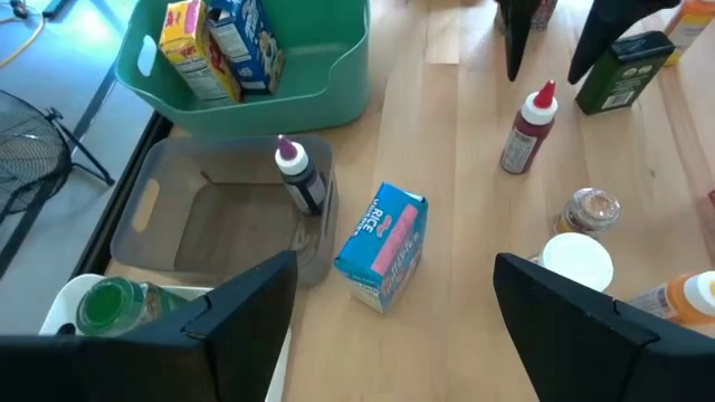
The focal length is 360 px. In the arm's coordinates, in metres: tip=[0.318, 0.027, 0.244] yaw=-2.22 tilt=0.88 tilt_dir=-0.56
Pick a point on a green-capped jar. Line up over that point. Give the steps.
Green-capped jar: at (112, 305)
Where the gripper would land: (401, 365)
Gap right in the picture ~ -0.211 m
Gap up in the picture ~ 0.030 m
Picture right, in the arm's axes = (cos(yaw), sin(yaw)) = (cos(-2.22), sin(-2.22)) = (-0.605, -0.797)
Picture up, in the arm's axes = (-sin(yaw), cos(yaw)) = (0.797, -0.605)
Move = gap right * picture right + gap up * picture up = -0.211 * (-0.605, -0.797) + 0.030 * (0.797, -0.605) = (0.152, 0.150) m
New position = tip + move = (0.318, 0.027) + (0.152, 0.150) = (0.470, 0.177) m
Distance to move = sqrt(0.152**2 + 0.150**2) = 0.214 m
Lined up before the move (within 0.02 m)? 0.214 >= 0.02, so no
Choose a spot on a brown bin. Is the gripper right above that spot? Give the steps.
Brown bin: at (145, 212)
Where the gripper would land: (401, 365)
Gap right in the picture ~ -0.253 m
Gap up in the picture ~ 0.138 m
Picture right, in the arm's axes = (cos(yaw), sin(yaw)) = (cos(-2.22), sin(-2.22)) = (-0.605, -0.797)
Picture up, in the arm's axes = (-sin(yaw), cos(yaw)) = (0.797, -0.605)
Move = gap right * picture right + gap up * picture up = -0.253 * (-0.605, -0.797) + 0.138 * (0.797, -0.605) = (0.263, 0.118) m
New position = tip + move = (0.318, 0.027) + (0.263, 0.118) = (0.581, 0.145) m
Distance to move = sqrt(0.263**2 + 0.118**2) = 0.288 m
Lined up (within 0.02 m)? 0.288 >= 0.02, so no
